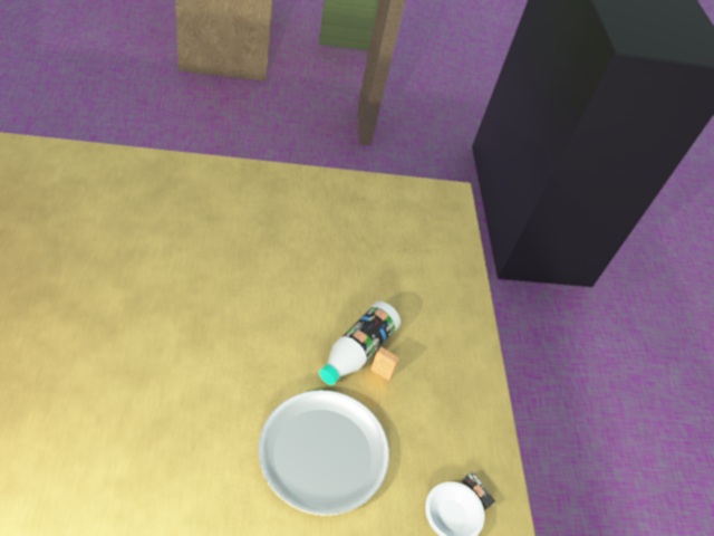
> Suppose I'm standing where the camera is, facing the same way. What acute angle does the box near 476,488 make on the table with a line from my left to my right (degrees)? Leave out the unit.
55
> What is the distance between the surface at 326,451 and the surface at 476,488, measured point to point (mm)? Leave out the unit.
220
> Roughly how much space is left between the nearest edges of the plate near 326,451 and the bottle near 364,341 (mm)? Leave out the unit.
12
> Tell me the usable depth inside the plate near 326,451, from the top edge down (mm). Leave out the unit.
18
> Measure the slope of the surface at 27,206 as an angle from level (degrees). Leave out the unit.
0
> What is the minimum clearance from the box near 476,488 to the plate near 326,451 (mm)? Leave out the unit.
112
